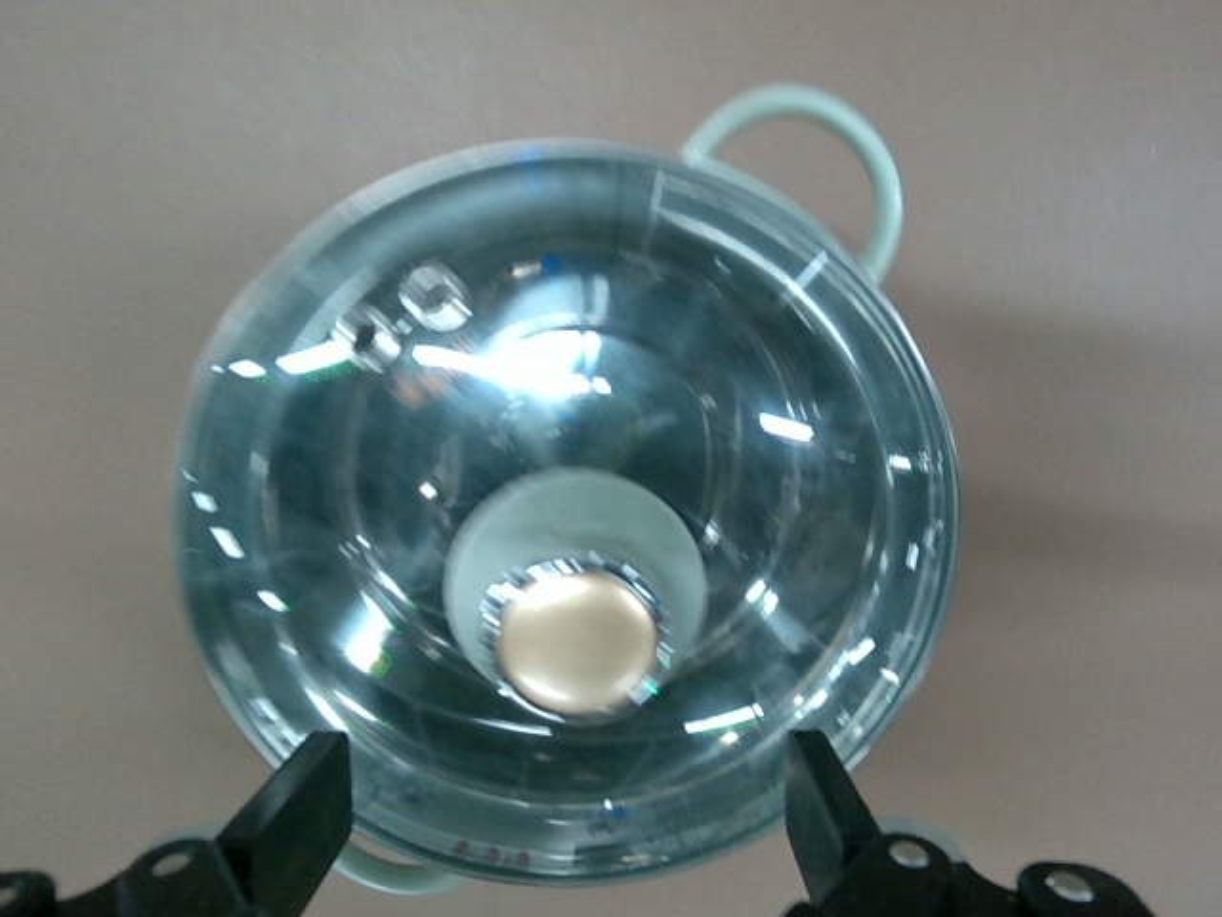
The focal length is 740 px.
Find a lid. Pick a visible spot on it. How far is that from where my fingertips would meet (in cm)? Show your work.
Where the fingertips would meet: at (570, 746), depth ≈ 16.4 cm
Lid: at (569, 505), depth ≈ 19.3 cm
Forward = object depth - fingertip depth = 19.3 - 16.4 = 2.9 cm
Right of the fingertips ≈ -0.2 cm
Down from the fingertips ≈ -5.2 cm
Total distance = sqrt(forward^2 + right^2 + down^2) = sqrt(2.9^2 + (-0.2)^2 + (-5.2)^2) = 6.0 cm
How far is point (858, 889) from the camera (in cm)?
9.7
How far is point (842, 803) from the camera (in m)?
0.119
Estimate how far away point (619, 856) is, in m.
0.229
